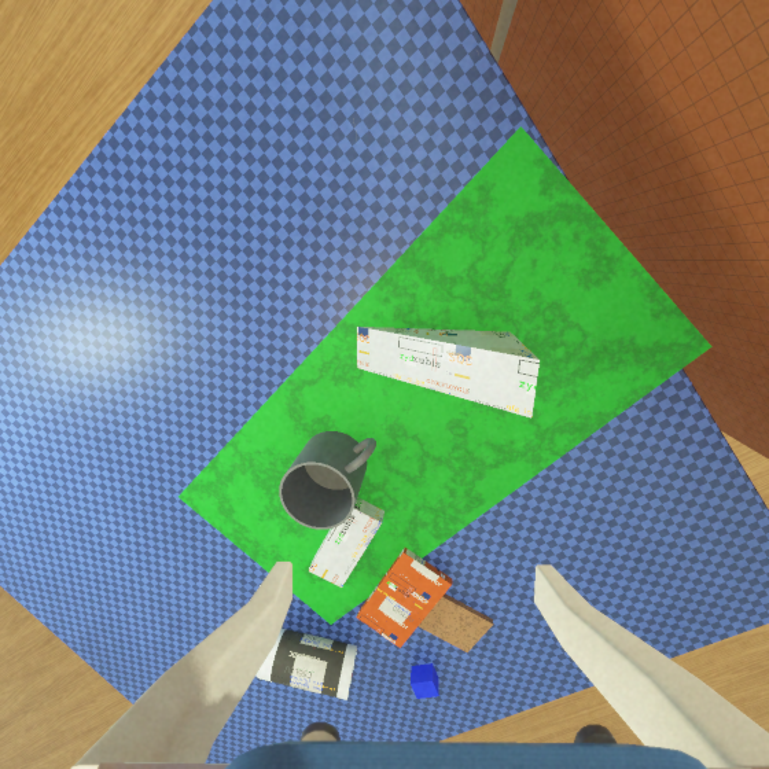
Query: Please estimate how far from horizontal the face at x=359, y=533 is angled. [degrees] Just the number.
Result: 0
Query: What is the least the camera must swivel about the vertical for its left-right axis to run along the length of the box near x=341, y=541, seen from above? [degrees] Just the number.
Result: 63
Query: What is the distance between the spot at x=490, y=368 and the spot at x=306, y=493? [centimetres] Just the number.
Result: 29
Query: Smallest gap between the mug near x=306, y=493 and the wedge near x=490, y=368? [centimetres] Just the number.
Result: 8
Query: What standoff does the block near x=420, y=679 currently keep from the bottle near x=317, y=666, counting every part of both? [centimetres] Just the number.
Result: 9
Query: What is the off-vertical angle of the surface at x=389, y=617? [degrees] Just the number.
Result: 82
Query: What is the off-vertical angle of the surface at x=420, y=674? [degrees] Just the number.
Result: 1
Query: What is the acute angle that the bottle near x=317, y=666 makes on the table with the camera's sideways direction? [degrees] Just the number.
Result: 8
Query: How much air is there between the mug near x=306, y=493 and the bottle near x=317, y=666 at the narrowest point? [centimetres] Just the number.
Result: 25
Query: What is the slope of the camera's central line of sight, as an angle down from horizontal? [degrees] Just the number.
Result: 71
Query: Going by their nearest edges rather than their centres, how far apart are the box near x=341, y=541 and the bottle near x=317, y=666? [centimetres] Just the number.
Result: 11
